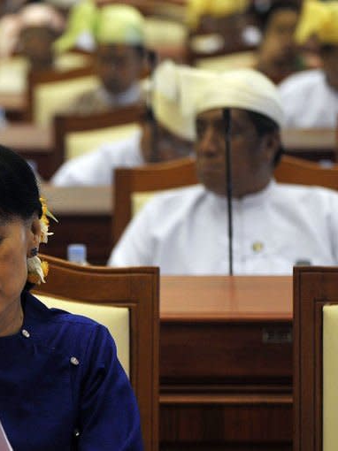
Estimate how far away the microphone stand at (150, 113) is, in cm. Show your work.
Opposite edges: (151, 49), (151, 162)
Physical size ≈ 37.3 cm
Size in the image = 162 − 49 = 113 px
Focal length ≈ 2930 px
Depth = focal length × physical size / size in the image = 2930 × 37.3 / 113 = 967.2 cm
